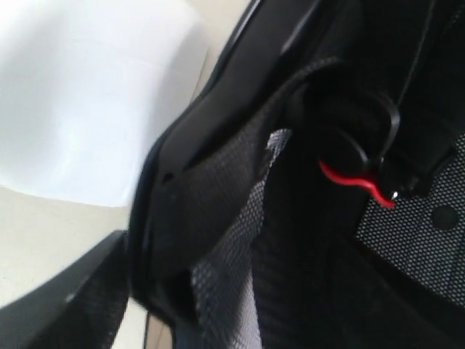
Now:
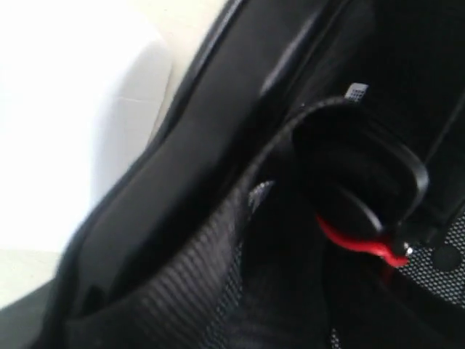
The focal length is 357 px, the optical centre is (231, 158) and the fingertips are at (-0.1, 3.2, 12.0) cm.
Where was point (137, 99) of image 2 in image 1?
[180, 75]
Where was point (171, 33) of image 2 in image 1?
[210, 19]
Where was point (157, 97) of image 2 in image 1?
[196, 74]
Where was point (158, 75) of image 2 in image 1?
[198, 55]
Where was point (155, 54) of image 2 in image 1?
[198, 35]
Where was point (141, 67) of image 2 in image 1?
[187, 45]
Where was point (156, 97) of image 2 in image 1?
[196, 74]
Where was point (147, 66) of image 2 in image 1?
[191, 45]
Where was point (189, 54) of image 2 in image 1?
[224, 38]
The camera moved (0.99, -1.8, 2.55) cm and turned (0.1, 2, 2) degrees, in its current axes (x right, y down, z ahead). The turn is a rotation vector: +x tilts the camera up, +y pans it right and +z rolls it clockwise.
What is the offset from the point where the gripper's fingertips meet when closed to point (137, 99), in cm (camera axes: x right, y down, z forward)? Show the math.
Same point in image 1: (180, 75)
Lens distortion: small
Corrected for the turn = (180, 75) rotated by (-0.1, -2, -2) degrees = (164, 77)
Parallax in x = 164 - 137 = 27 px
Pixels from centre = 164 - 231 = -67 px
Depth = (focal length × move right - pixels from centre × move ahead) / parallax = (357 × 0.99 - (-67) × 2.55) / 27 = (353.43 - (-170.85)) / 27 = 524.28 / 27 = 19.4 cm
Right of the camera = (x - centre x) × depth / focal length = (137 - 231) × 19.4 / 357 = -5.1 cm
Down from the camera = (y - centre y) × depth / focal length = (99 - 158) × 19.4 / 357 = -3.2 cm
From the fingertips = (right, down, depth) - fingertips = (-5.1, -3.2, 19.4) - (-0.1, 3.2, 12.0) = (-5.0, -6.4, 7.4) cm
If I closed now, would that point be between the fingertips? no
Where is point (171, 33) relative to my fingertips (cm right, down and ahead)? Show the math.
Same point in image 1: (210, 19)
Lens distortion: small
Corrected for the turn = (210, 19) rotated by (-0.1, -2, -2) degrees = (193, 20)
Parallax in x = 193 - 171 = 22 px
Pixels from centre = 193 - 231 = -38 px
Depth = (focal length × move right - pixels from centre × move ahead) / parallax = (357 × 0.99 - (-38) × 2.55) / 22 = (353.43 - (-96.9)) / 22 = 450.33 / 22 = 20.5 cm
Right of the camera = (x - centre x) × depth / focal length = (171 - 231) × 20.5 / 357 = -3.4 cm
Down from the camera = (y - centre y) × depth / focal length = (33 - 158) × 20.5 / 357 = -7.2 cm
From the fingertips = (right, down, depth) - fingertips = (-3.4, -7.2, 20.5) - (-0.1, 3.2, 12.0) = (-3.3, -10.4, 8.5) cm
If I closed now, would that point be between the fingertips? no
